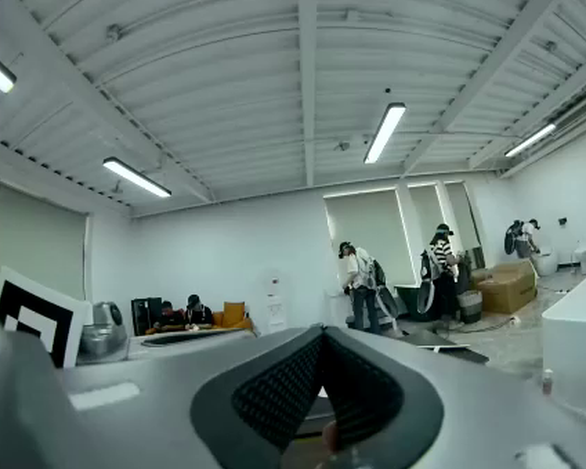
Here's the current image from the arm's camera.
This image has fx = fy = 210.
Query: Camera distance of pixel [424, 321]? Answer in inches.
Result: 106.1 inches
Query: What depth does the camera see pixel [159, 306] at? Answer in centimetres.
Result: 345.5 centimetres
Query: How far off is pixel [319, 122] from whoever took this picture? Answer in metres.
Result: 2.231 metres
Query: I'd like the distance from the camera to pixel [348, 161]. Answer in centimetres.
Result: 322.1 centimetres
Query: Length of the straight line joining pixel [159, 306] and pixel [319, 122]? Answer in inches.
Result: 155.8 inches
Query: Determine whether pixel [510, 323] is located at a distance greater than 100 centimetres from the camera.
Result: yep
